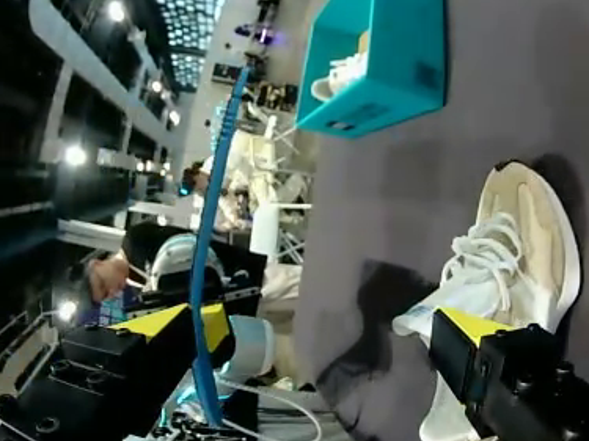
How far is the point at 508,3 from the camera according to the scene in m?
0.301

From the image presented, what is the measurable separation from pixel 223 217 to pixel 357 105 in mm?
2840

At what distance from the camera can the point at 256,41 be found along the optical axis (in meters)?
6.000

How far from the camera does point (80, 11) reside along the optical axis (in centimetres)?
445.4

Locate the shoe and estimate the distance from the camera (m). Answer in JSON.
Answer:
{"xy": [497, 278], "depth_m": 0.223}

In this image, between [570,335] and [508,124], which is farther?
[508,124]

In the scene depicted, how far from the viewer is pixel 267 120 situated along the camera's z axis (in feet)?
13.835

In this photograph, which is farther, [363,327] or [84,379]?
[363,327]

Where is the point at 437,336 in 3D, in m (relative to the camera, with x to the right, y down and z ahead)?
(0.048, 0.041, 0.101)

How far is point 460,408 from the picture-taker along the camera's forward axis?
0.257 metres

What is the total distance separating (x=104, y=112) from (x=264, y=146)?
5.366m

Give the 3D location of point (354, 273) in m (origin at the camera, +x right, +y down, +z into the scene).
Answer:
(0.125, 0.114, 0.685)

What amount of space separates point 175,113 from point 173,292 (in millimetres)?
7731

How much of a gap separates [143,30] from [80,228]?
467.8cm

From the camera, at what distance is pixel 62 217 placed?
571.2 centimetres

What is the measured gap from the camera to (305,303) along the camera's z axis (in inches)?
38.03

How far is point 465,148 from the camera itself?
0.399 metres

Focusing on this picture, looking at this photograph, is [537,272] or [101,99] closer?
[537,272]
